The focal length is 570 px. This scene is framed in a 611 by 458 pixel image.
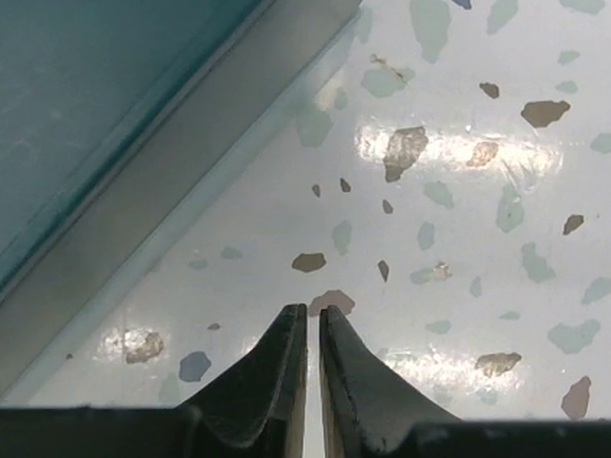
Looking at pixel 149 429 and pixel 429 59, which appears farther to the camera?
pixel 429 59

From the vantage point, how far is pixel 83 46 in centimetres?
7.5

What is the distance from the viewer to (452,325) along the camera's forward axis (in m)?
0.241

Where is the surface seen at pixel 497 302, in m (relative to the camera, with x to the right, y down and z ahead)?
(0.082, 0.031, 0.239)

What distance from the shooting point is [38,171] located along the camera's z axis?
3.04 inches

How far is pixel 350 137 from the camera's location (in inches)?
9.13

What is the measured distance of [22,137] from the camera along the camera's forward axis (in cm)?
7.7

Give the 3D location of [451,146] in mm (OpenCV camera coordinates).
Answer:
(59, -33, 231)

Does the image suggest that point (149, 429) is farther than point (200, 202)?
No

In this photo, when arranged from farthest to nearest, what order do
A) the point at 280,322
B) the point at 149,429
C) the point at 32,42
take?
the point at 280,322 → the point at 32,42 → the point at 149,429

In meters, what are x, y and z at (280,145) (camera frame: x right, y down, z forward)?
(-0.010, -0.034, 0.233)

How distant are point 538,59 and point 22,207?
207 mm

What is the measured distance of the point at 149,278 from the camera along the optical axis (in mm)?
242

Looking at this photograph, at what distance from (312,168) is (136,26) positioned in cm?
16.2

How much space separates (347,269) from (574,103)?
0.373 ft

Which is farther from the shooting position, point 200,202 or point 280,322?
point 200,202

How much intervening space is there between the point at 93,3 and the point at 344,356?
0.069 m

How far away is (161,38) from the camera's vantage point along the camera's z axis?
0.074 metres

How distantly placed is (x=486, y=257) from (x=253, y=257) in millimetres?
98

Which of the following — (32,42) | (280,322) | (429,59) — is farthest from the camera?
(429,59)

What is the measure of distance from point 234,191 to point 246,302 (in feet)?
0.155

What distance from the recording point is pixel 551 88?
0.743 ft

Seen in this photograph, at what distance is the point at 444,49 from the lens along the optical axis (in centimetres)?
22.6
